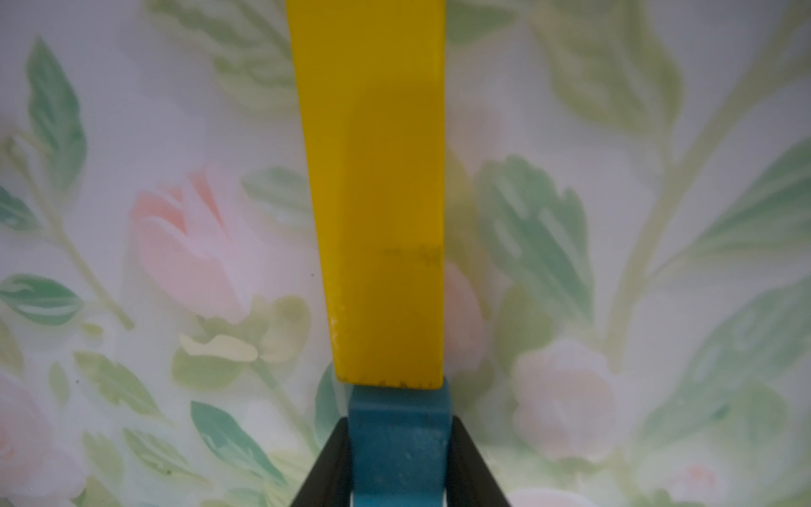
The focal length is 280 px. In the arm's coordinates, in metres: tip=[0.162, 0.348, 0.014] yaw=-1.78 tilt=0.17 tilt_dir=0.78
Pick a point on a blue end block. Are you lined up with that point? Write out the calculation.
Blue end block: at (398, 419)
Going straight down, the gripper lands at: (401, 421)
Offset right in the picture ≈ 0.001 m
Offset up in the picture ≈ 0.016 m
Picture right, in the arm's axes = (cos(yaw), sin(yaw)) = (cos(-1.78), sin(-1.78)) = (-0.208, -0.978)
Picture up, in the arm's axes = (-sin(yaw), cos(yaw)) = (0.978, -0.208)
Move = offset right * picture right + offset up * picture up = 0.001 * (-0.208, -0.978) + 0.016 * (0.978, -0.208) = (0.015, -0.004) m
Target = tip + move = (0.162, 0.348) + (0.015, -0.004) = (0.177, 0.344) m
Distance to move = sqrt(0.015^2 + (-0.004)^2) = 0.016 m
Lined up (within 0.02 m)? 0.016 < 0.02, so yes
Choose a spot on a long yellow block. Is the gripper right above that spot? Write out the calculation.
Long yellow block: at (395, 263)
Going straight down, the gripper lands at: (401, 421)
Offset right in the picture ≈ -0.002 m
Offset up in the picture ≈ 0.056 m
Picture right, in the arm's axes = (cos(yaw), sin(yaw)) = (cos(-1.78), sin(-1.78)) = (-0.208, -0.978)
Picture up, in the arm's axes = (-sin(yaw), cos(yaw)) = (0.978, -0.208)
Move = offset right * picture right + offset up * picture up = -0.002 * (-0.208, -0.978) + 0.056 * (0.978, -0.208) = (0.055, -0.010) m
Target = tip + move = (0.162, 0.348) + (0.055, -0.010) = (0.217, 0.338) m
Distance to move = sqrt(0.055^2 + (-0.010)^2) = 0.056 m
Lined up (within 0.02 m)? 0.056 >= 0.02, so no
